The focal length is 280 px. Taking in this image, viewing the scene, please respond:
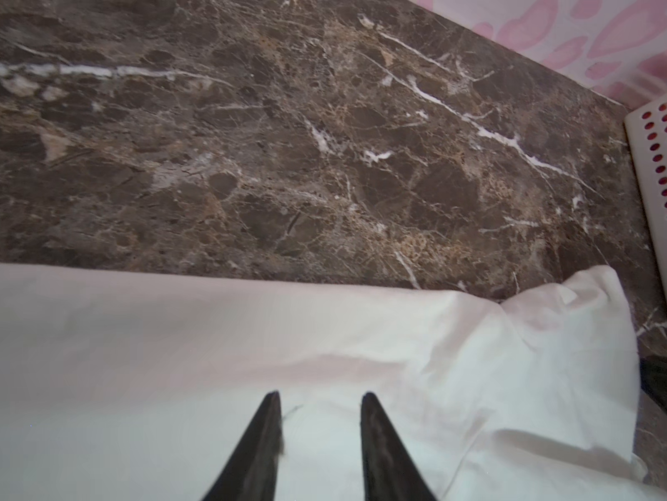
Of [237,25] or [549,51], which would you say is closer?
[237,25]

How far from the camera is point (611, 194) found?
1.164 feet

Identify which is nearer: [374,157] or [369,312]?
[369,312]

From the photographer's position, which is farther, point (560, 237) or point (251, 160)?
point (560, 237)

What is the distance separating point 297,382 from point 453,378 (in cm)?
11.4

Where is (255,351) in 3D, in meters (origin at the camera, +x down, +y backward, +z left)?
(0.053, -0.156, 0.044)

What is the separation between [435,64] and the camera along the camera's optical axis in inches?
10.89

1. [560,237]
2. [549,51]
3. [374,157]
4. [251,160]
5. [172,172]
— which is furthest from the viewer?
[549,51]

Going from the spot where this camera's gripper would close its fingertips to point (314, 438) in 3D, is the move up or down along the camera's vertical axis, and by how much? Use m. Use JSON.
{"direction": "down", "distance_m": 0.050}

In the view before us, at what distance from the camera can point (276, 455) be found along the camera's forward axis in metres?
0.089

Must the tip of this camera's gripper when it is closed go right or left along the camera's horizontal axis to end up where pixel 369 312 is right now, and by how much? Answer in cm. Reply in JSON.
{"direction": "right", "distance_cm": 2.8}

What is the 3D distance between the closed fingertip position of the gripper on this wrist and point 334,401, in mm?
81

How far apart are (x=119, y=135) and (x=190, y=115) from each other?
4.1 centimetres

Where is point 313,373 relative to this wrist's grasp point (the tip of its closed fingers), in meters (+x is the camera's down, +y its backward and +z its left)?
(0.018, -0.072, 0.008)

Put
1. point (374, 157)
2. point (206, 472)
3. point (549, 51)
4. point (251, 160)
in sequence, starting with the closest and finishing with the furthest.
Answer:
1. point (206, 472)
2. point (251, 160)
3. point (374, 157)
4. point (549, 51)

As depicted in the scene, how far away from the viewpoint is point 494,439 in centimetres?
19.9

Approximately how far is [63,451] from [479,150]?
1.139 feet

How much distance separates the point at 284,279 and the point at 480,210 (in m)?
0.189

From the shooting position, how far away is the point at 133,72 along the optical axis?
0.164 meters

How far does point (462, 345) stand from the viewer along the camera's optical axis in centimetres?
20.8

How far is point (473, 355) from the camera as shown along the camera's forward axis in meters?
0.207

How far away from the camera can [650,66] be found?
399mm

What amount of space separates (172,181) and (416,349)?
18.7cm

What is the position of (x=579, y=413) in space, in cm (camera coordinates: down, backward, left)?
(12.1, -23.3, -19.6)

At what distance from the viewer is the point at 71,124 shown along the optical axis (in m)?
0.145

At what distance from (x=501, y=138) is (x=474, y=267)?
0.141 metres

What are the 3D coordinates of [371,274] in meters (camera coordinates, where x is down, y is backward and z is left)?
(0.016, -0.200, -0.026)
